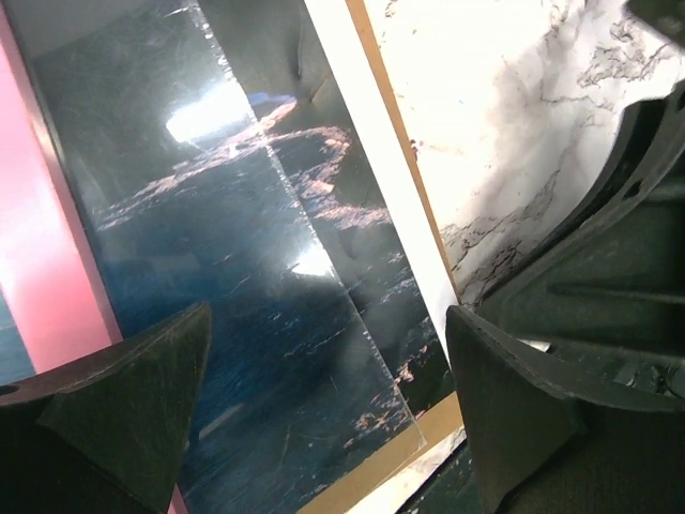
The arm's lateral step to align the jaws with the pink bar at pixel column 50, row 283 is 8.6 centimetres to the left.
